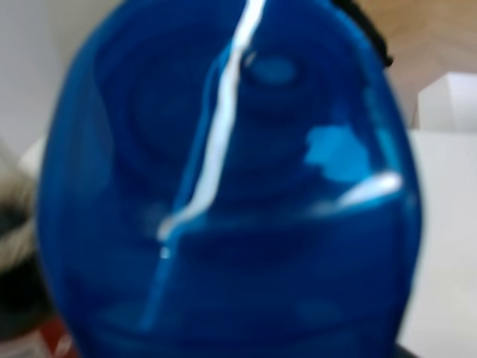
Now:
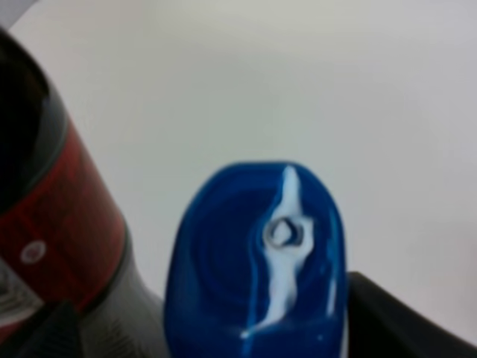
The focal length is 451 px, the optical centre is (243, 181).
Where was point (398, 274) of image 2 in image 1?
out of view
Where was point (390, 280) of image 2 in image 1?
out of view
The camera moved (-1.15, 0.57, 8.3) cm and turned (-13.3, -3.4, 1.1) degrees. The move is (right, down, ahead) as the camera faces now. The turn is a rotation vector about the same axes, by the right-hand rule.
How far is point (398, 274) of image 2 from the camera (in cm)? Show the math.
Match in image 1: out of view, so can't triangulate
Estimated depth ≈ 23.6 cm
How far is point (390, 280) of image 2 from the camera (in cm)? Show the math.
Match in image 1: out of view, so can't triangulate
Estimated depth ≈ 23.4 cm
